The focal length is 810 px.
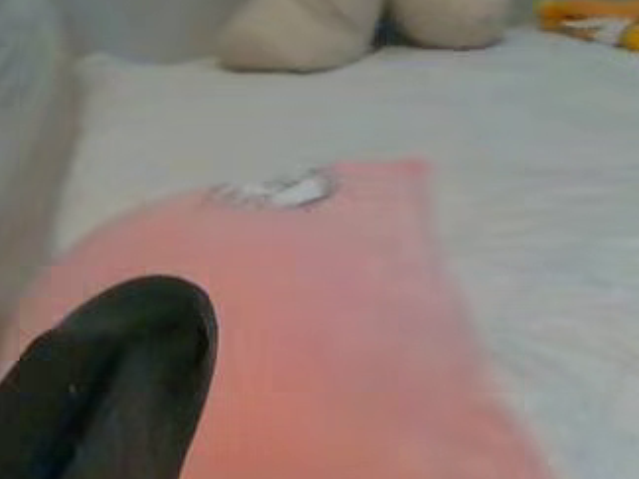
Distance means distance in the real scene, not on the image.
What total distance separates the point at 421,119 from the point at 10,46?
17.85 inches

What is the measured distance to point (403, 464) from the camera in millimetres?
271

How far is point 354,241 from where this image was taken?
0.40 meters

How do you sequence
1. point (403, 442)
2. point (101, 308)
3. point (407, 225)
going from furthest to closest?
point (407, 225), point (403, 442), point (101, 308)

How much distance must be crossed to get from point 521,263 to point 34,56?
1.969 feet

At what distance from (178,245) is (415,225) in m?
0.13

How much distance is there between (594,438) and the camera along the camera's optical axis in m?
0.44

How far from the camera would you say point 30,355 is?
0.08 meters

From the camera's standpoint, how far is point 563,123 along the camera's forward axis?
926 millimetres

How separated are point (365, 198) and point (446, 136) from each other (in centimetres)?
48.4

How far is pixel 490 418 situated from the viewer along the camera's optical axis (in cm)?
30.8

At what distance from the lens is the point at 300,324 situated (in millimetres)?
335

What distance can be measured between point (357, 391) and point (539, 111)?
0.75 metres

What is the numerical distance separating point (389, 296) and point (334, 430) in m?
0.09

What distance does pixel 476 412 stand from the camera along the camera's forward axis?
0.31 m

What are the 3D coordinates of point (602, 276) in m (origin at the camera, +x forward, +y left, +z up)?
(0.603, -0.218, -0.029)

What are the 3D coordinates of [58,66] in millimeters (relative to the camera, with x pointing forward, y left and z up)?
(1016, 314, 211)

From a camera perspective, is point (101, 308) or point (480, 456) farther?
point (480, 456)

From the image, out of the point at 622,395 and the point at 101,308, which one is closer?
the point at 101,308

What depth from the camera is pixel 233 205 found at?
1.411 feet

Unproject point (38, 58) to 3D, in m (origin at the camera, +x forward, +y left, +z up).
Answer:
(0.942, 0.313, 0.204)

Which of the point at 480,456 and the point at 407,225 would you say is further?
the point at 407,225

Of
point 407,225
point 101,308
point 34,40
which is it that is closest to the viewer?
point 101,308
